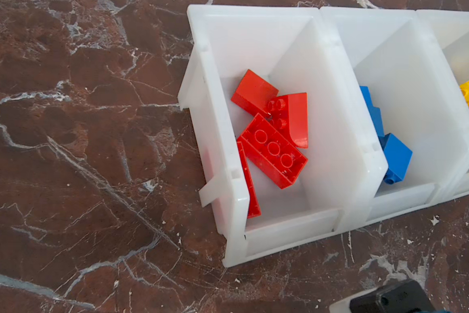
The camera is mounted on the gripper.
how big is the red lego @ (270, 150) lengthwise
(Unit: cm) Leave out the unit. 6.4
